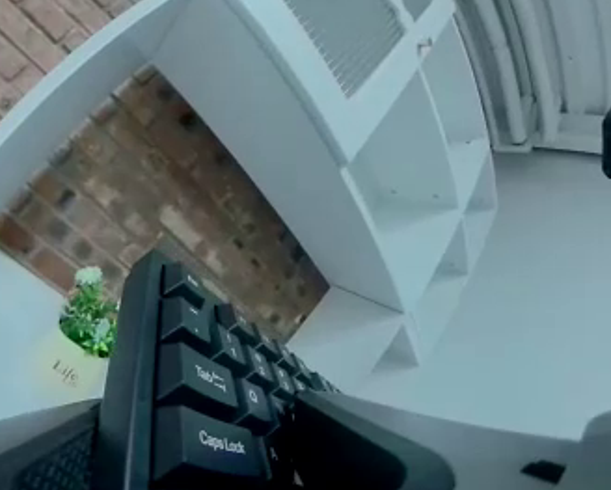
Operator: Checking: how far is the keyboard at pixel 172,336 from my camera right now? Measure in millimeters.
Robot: 93 mm.
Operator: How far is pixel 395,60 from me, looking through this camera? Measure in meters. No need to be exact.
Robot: That's 0.44 m.
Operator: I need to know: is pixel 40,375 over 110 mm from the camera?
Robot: yes
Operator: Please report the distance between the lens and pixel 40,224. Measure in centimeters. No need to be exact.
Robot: Close to 36 cm.
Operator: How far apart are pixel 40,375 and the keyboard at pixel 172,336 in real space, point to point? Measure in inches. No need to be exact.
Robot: Just about 14 in.
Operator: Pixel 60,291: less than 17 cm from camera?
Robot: no
